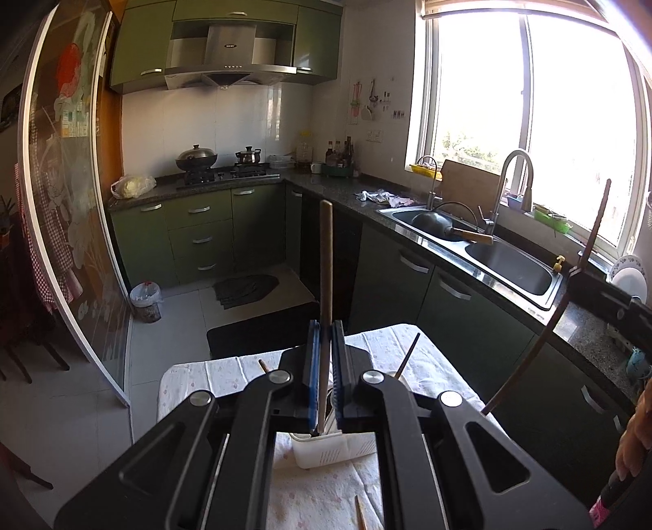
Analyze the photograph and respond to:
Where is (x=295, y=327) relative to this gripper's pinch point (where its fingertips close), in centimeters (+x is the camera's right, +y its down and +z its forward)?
(-17.4, 34.0, 138.4)

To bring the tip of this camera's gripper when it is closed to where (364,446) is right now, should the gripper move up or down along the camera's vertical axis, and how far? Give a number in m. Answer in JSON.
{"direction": "down", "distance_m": 0.196}

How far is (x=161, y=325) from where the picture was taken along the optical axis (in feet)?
4.582

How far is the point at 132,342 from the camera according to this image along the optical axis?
1.215m

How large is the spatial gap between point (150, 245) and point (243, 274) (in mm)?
798

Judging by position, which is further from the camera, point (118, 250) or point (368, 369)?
point (118, 250)

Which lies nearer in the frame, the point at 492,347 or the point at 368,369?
the point at 368,369

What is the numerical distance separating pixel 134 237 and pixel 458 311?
1.813m

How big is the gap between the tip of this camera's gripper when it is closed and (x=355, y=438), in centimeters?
18.0

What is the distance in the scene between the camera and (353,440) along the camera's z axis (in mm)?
228

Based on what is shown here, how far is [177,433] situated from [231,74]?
1974 mm

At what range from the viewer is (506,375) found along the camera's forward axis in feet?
1.837

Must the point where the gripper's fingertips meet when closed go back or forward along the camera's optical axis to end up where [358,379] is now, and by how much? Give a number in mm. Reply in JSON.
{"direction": "back", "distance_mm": 50}

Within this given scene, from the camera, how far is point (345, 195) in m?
1.317

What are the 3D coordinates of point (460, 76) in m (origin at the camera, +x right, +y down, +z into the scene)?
(0.805, -1.123, 0.989)

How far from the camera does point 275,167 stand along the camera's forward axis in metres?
2.048

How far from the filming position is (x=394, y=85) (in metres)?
1.289

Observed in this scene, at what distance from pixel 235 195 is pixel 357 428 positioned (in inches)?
67.30

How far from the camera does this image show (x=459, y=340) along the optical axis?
28.33 inches

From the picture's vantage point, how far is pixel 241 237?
69.01 inches

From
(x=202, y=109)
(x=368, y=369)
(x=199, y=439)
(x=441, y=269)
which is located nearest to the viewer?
(x=199, y=439)

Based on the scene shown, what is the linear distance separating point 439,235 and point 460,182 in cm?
43.7

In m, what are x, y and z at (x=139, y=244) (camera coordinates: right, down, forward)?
(-1.231, -0.155, 1.348)

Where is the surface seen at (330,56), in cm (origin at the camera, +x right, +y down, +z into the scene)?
(5.4, -169.7, 149.0)

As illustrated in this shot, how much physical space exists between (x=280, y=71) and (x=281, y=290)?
1.623 m

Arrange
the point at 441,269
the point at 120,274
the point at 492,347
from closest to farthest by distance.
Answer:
the point at 492,347 < the point at 441,269 < the point at 120,274

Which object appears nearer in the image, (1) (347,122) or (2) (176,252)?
(2) (176,252)
